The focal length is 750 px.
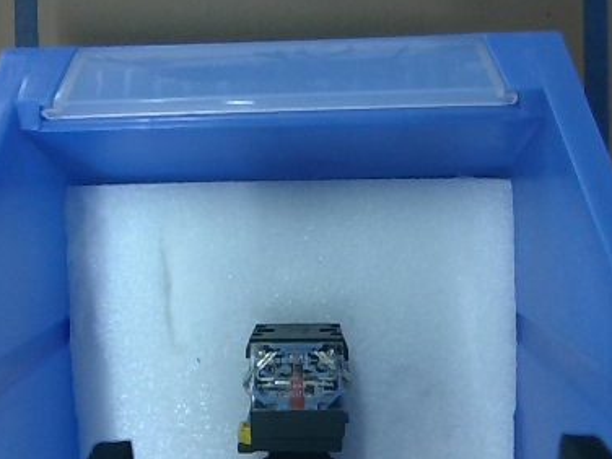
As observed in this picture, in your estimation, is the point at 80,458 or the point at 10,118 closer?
the point at 10,118

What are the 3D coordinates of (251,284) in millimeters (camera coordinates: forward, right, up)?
(291, -21, -21)

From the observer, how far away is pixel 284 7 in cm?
31.3

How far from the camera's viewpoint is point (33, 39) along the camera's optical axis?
12.37 inches

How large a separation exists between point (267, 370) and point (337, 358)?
0.025m

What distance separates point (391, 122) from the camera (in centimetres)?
25.3

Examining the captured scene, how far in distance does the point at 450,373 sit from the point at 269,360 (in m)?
0.075

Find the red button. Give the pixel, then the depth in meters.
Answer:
[298, 451], 0.266 meters

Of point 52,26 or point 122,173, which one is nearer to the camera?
point 122,173

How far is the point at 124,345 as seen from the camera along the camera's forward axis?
293 mm

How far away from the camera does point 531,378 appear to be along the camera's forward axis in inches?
10.85

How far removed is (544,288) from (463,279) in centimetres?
3.9

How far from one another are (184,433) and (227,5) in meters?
0.175

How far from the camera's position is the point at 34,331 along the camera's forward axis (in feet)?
0.871

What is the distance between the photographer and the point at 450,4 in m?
0.313

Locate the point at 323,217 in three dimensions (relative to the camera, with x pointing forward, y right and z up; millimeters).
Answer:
(290, 7, 5)

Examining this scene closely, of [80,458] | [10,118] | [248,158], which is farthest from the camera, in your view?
[80,458]

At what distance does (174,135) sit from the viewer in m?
0.257
